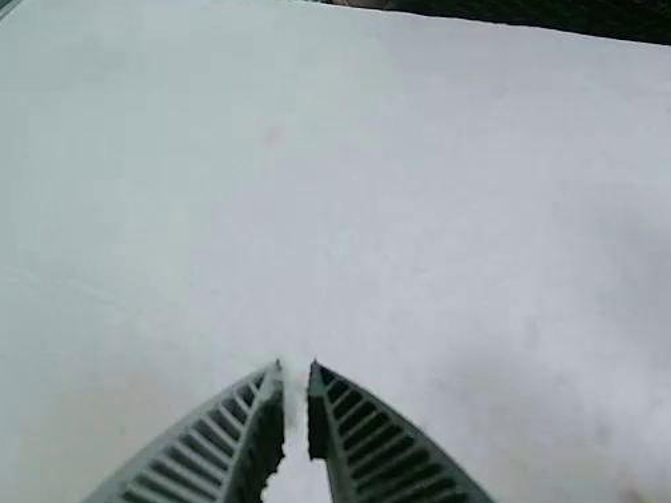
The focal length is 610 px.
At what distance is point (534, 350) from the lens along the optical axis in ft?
0.872

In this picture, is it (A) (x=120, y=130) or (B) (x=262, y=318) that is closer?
(B) (x=262, y=318)

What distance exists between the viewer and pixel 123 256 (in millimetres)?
305

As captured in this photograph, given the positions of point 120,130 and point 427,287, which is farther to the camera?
point 120,130

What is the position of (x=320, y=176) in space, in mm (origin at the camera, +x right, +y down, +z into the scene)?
(-8, -41, 331)

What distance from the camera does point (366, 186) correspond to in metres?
0.326

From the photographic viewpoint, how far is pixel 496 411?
0.251 meters

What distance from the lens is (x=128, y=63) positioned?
0.402 metres

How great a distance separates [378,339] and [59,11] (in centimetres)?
35.4

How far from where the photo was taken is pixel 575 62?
376mm

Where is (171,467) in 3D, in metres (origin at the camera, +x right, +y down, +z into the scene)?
(-0.027, 0.035, 0.098)

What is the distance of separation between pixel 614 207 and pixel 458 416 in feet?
0.454

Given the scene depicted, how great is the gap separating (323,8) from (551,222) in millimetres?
226

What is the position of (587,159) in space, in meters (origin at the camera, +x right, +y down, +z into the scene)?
(0.133, -0.048, 0.329)

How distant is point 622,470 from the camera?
236 mm

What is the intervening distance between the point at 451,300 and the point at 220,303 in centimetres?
10.8

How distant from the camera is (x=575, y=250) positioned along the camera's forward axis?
0.295 meters

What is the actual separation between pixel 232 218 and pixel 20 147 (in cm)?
14.8

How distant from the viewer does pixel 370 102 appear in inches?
14.41

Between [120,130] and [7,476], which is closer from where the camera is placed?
[7,476]

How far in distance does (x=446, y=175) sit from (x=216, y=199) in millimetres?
124
